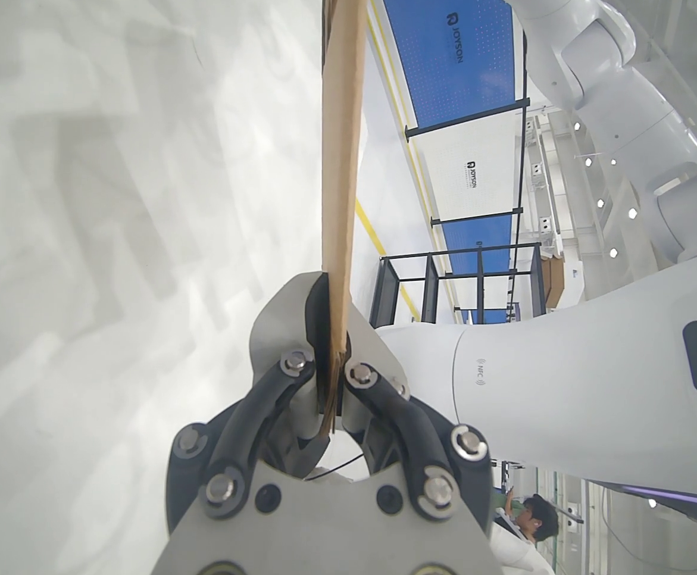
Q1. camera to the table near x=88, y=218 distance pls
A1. 15.3 cm

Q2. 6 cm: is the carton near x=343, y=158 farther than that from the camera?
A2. yes

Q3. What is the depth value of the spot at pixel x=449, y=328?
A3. 50.1 cm

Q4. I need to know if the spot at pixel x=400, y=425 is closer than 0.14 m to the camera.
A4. yes

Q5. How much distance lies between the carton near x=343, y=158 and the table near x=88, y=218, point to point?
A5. 16.5 cm

